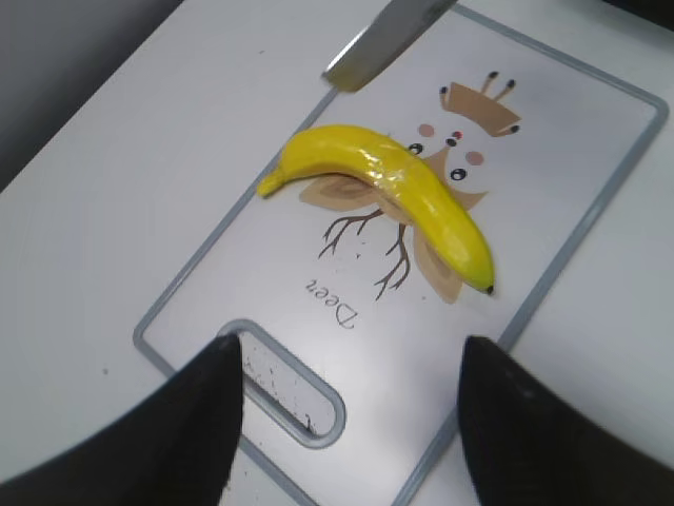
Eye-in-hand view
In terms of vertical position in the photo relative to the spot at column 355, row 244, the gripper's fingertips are further down.
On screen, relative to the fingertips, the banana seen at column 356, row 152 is higher.
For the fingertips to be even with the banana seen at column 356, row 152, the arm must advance 25.1 cm.
